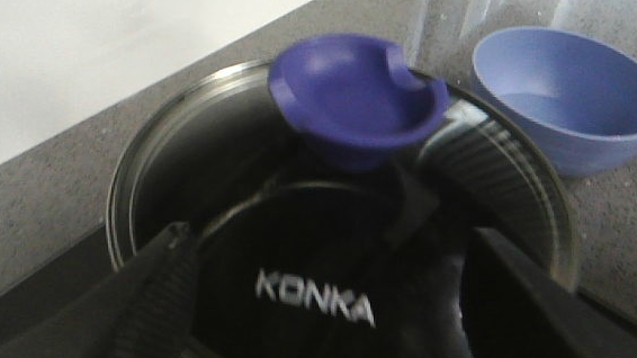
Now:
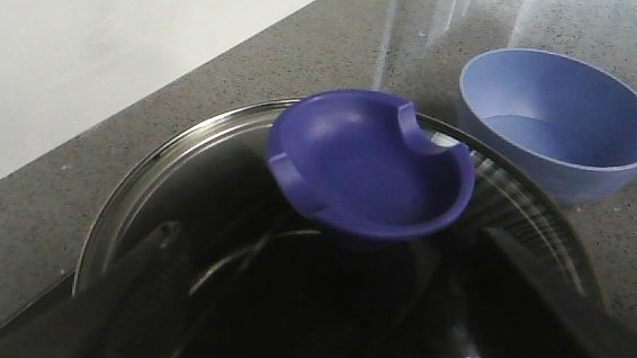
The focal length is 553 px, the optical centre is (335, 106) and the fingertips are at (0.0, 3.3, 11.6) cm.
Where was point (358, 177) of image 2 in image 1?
[348, 106]
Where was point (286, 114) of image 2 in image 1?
[287, 51]
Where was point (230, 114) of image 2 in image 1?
[247, 65]
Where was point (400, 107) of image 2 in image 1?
[388, 49]
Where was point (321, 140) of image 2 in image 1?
[317, 73]
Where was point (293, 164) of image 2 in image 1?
[293, 91]
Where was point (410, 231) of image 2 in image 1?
[385, 140]
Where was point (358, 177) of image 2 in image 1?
[348, 106]
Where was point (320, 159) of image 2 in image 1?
[317, 91]
